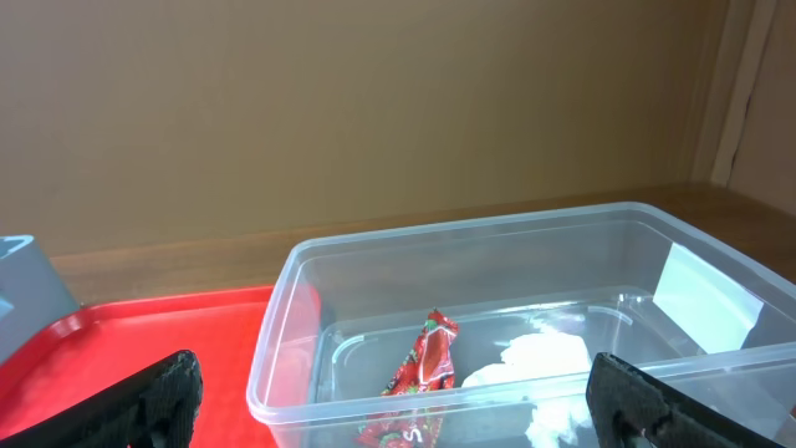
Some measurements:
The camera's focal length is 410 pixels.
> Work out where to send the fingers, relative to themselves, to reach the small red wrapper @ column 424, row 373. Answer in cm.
It needs 2.2 cm right, 16.2 cm down and 16.0 cm forward.
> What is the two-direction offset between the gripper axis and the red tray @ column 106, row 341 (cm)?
To line the gripper up with the red tray @ column 106, row 341 in its own frame, it should move 29.6 cm left and 20.9 cm down.
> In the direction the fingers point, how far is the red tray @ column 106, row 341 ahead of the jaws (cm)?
24.8 cm along the approach axis.
